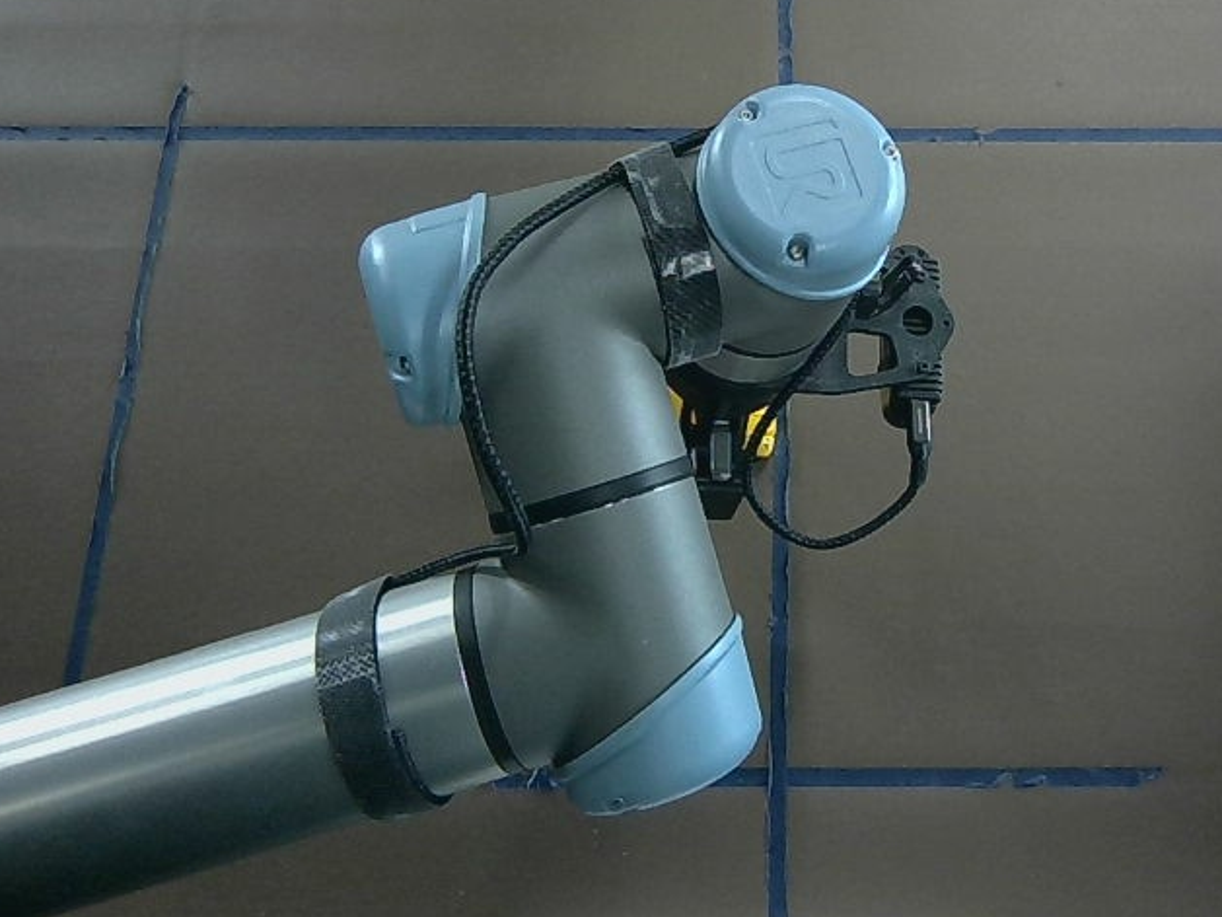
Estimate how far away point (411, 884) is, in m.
0.735
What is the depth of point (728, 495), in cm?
67.0
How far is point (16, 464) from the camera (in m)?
0.817
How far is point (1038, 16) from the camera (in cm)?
93.4
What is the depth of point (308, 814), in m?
0.459
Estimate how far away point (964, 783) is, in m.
0.758
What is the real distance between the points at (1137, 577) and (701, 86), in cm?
41.9
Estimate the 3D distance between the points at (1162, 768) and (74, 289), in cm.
72.0
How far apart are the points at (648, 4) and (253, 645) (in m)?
0.567
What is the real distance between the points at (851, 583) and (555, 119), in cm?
36.0
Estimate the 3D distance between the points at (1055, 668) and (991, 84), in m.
0.379
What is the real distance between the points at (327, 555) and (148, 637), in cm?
10.8
